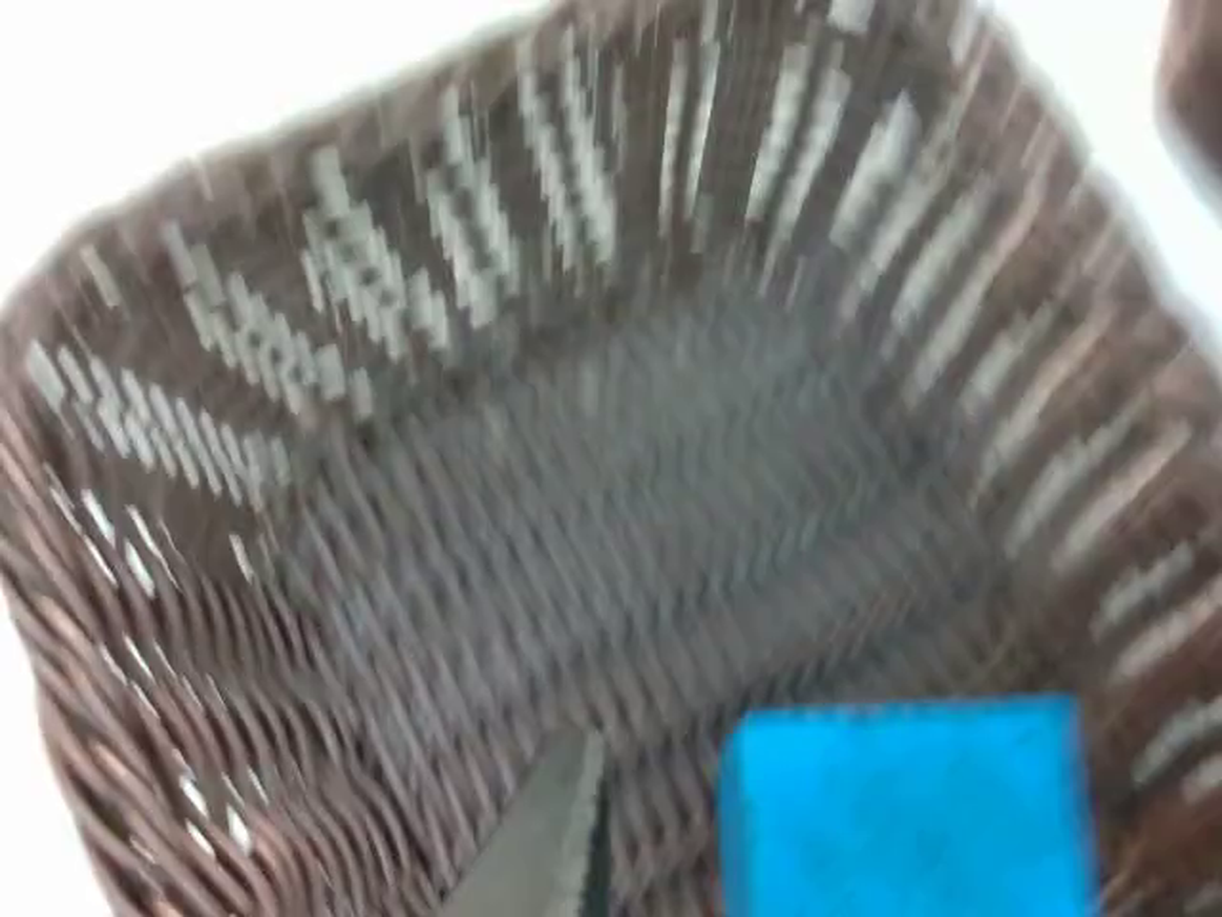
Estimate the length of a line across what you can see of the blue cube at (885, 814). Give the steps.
Actual span ≈ 5.4 cm
Edges: (718, 821), (1087, 806)
Apparent span = √((1087 − 718)² + (821 − 806)²) = 369 px
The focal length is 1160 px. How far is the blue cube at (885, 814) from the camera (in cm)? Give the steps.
Distance = focal length × actual span ÷ apparent span = 1160 × 5.4 ÷ 369 = 17.0 cm
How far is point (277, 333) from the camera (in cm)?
21.9
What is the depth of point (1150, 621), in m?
0.200
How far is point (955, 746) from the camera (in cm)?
17.2
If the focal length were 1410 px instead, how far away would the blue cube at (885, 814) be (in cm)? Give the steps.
Distance = focal length × actual span ÷ apparent span = 1410 × 5.4 ÷ 369 = 20.6 cm
